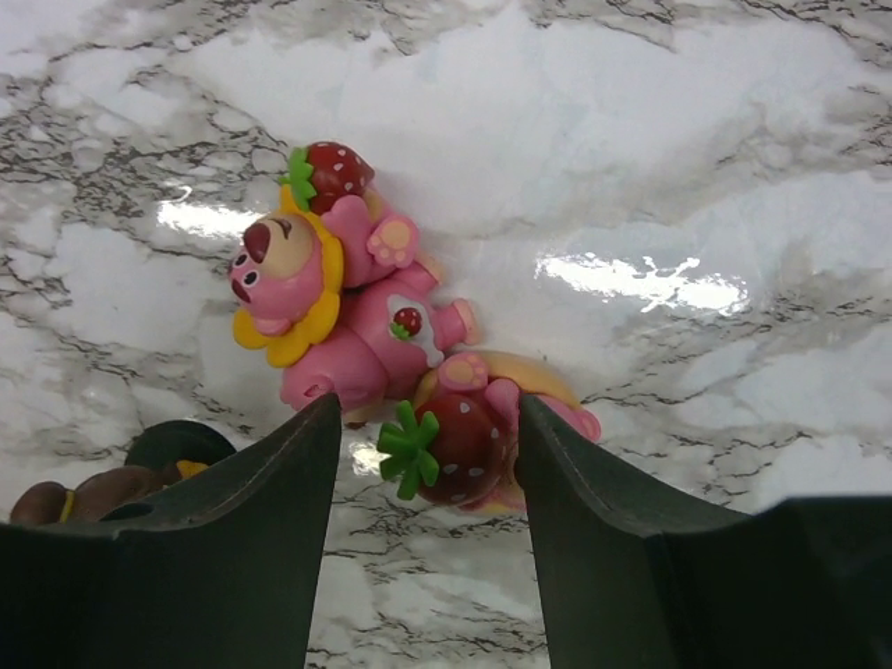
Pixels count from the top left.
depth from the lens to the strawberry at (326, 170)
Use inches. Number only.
5.8
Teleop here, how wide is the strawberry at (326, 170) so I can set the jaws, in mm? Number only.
21
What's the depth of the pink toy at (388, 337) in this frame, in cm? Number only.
16.5
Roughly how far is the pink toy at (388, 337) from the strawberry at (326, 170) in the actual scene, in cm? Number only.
5.1
